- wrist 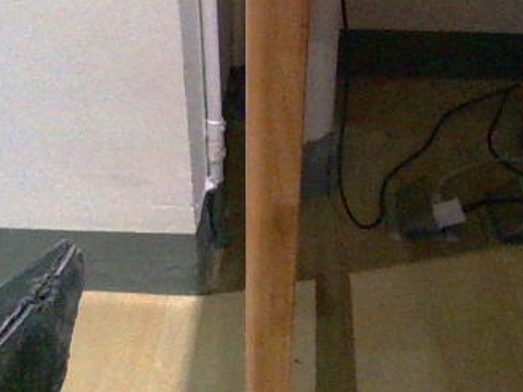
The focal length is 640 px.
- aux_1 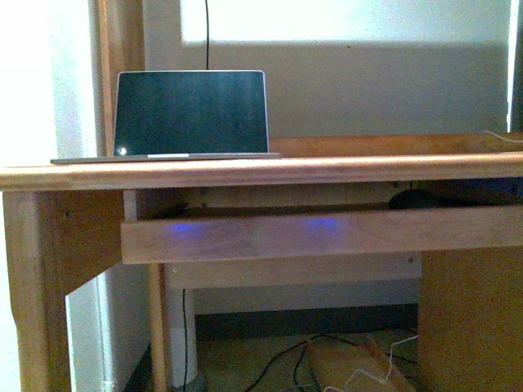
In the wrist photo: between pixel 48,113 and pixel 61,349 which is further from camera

Pixel 48,113 is the farther one.

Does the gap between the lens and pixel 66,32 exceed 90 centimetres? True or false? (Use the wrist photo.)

false

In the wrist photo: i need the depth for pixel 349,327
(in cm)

About 92.0 centimetres from the camera.

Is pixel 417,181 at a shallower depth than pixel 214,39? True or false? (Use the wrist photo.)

false

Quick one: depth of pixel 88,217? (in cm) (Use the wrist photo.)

84.2 centimetres from the camera.

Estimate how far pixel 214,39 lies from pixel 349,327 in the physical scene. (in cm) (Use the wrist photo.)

Roughly 44.7 centimetres in a straight line.

